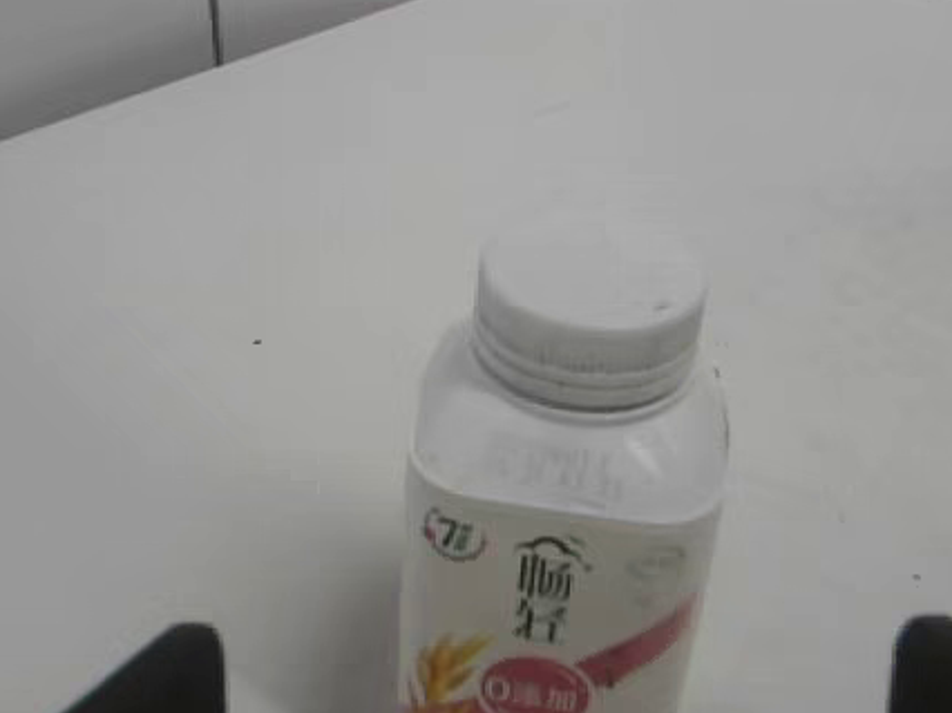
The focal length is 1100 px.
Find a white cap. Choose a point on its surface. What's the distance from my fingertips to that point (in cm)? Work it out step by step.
Where the fingertips would meet: at (559, 701), depth ≈ 12.0 cm
White cap: at (586, 302), depth ≈ 17.6 cm
Ahead = object depth − fingertip depth = 17.6 − 12.0 = 5.6 cm
Right of the fingertips ≈ 0.6 cm
Down from the fingertips ≈ -4.7 cm
Total distance = √(ahead² + right² + down²) = √(5.6² + 0.6² + (-4.7)²) = 7.3 cm
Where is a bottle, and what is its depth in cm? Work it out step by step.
Position in the image: (570, 430)
Edges: (407, 497), (711, 550)
Apparent span = √((711 − 407)² + (550 − 497)²) = 309 px
Real span ≈ 5.2 cm
Distance from the camera = focal length × real span ÷ apparent span = 1100 × 5.2 ÷ 309 = 18.5 cm
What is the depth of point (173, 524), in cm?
29.3
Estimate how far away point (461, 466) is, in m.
0.181
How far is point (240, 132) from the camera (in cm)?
47.9
